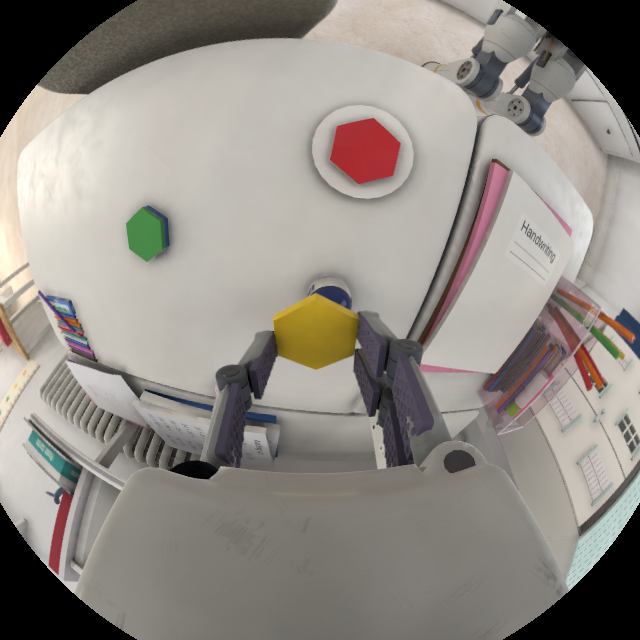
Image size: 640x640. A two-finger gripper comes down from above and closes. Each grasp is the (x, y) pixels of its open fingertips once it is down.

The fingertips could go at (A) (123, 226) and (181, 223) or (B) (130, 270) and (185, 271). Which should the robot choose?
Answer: A

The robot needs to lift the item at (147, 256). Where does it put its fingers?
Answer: [[139, 199], [161, 264]]

